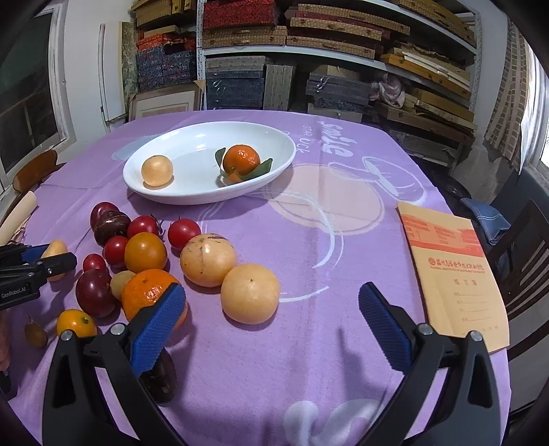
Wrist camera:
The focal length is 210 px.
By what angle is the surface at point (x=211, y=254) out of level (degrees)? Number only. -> 31
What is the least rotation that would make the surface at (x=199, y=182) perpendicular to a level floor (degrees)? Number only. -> 89
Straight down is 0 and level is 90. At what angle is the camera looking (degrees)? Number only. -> 48
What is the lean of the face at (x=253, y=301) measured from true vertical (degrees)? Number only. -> 55
